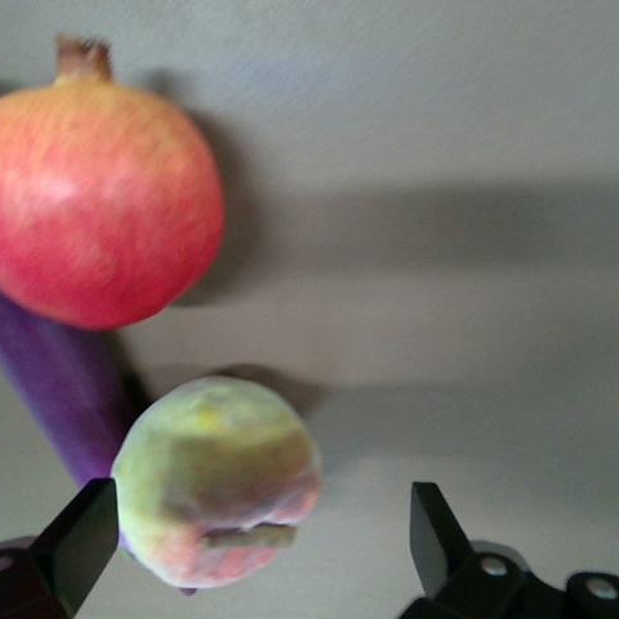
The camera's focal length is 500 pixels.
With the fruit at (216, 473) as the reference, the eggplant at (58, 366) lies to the left in the picture.
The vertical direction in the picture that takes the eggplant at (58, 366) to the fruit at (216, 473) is down.
